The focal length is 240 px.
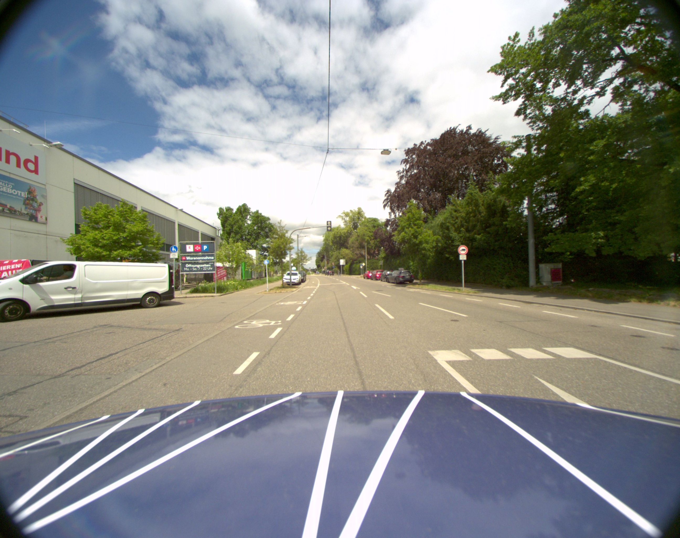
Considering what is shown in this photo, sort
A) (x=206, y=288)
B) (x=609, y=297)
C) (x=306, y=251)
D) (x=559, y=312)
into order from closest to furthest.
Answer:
(x=559, y=312)
(x=609, y=297)
(x=206, y=288)
(x=306, y=251)

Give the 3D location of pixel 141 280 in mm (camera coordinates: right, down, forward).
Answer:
(-8255, 385, 9860)

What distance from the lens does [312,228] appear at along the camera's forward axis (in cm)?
2317

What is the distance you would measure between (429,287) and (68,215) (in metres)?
29.1

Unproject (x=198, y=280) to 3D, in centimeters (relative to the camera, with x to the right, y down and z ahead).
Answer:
(-1406, 87, 2358)

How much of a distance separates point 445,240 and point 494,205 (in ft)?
14.7

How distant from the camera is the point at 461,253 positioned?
15.1m

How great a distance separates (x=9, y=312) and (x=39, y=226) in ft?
50.4

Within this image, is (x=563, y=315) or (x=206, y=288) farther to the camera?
(x=206, y=288)

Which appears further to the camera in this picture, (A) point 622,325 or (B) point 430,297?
(B) point 430,297

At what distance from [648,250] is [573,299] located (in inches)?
115

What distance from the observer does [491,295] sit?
13526 mm

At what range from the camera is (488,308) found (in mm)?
9768

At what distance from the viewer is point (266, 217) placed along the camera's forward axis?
5459 centimetres

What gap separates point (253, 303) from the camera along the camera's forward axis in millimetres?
12954

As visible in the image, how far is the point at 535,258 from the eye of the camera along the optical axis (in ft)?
51.3

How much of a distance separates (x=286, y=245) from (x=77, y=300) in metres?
12.5

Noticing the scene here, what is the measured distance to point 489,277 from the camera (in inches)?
660

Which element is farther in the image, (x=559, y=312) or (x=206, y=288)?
(x=206, y=288)

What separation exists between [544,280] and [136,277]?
21151 millimetres

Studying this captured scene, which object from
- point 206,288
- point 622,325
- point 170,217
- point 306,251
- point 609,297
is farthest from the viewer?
point 306,251

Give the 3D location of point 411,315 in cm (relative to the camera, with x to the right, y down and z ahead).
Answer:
(247, 154, 839)

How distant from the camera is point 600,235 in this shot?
11444 millimetres
